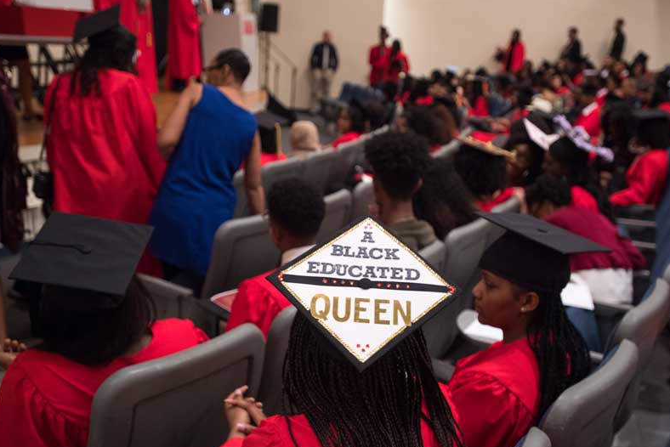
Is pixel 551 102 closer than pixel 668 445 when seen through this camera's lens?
No

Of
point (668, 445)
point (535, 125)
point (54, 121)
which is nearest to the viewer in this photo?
point (668, 445)

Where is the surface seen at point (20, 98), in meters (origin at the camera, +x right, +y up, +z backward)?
(-3.15, 1.26, -6.58)

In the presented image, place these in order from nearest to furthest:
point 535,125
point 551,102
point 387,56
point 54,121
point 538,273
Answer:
point 538,273, point 54,121, point 535,125, point 551,102, point 387,56

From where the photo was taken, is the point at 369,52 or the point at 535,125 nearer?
the point at 535,125

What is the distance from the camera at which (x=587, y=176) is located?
353cm

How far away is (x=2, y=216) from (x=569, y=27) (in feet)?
50.8

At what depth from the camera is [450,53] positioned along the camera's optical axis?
1617cm

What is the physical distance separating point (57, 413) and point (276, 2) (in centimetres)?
1243

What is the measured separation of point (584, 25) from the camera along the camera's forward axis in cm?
1561

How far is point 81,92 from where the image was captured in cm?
278

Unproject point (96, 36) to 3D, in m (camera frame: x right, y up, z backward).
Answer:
(-1.02, 0.80, -2.80)

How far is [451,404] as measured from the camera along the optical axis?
1.33 meters

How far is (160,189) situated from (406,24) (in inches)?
557

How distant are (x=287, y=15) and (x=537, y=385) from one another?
12251 mm

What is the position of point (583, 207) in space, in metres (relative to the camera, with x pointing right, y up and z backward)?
(1.08, 0.07, -2.75)

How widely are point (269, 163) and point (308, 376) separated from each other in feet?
8.60

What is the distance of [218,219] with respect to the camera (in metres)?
2.93

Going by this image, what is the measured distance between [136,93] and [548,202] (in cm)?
191

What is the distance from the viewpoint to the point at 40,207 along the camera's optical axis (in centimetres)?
445

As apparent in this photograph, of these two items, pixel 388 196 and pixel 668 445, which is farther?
pixel 388 196

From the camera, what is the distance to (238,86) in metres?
3.00

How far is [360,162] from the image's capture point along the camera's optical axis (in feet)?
17.4
